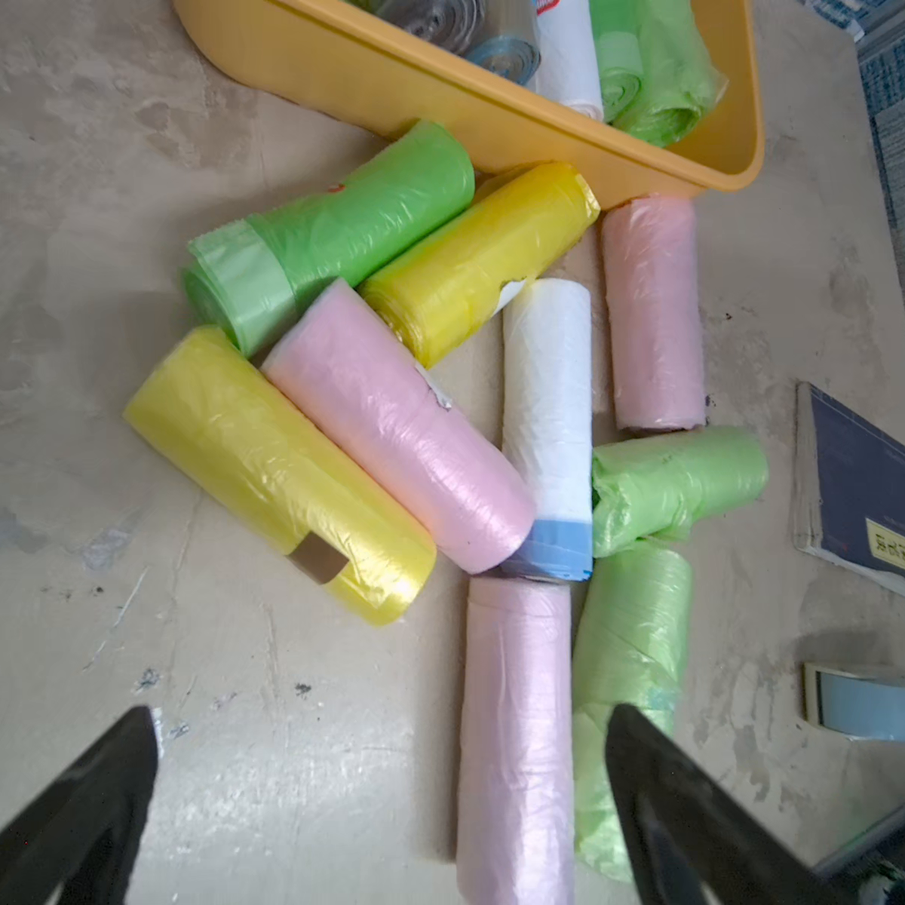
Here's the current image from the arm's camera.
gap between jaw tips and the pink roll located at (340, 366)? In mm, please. 131 mm
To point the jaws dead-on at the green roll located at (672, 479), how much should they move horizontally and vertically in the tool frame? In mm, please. right: 153 mm, down: 50 mm
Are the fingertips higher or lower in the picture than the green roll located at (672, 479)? lower
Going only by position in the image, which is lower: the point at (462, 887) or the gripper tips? the point at (462, 887)
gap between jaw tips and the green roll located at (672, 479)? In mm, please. 232 mm
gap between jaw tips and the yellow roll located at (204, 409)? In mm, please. 121 mm
